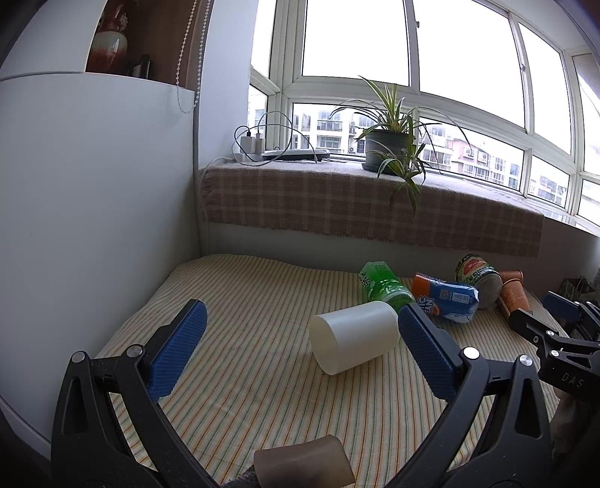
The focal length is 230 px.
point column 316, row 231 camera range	49.4 cm
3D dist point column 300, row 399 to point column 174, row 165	47.5 cm
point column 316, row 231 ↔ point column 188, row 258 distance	31.6 cm
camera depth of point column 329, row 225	48.3 cm
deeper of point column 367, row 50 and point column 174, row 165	point column 367, row 50
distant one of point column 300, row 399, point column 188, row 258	point column 188, row 258
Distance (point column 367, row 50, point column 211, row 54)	91.9 cm
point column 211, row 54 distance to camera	41.3 cm
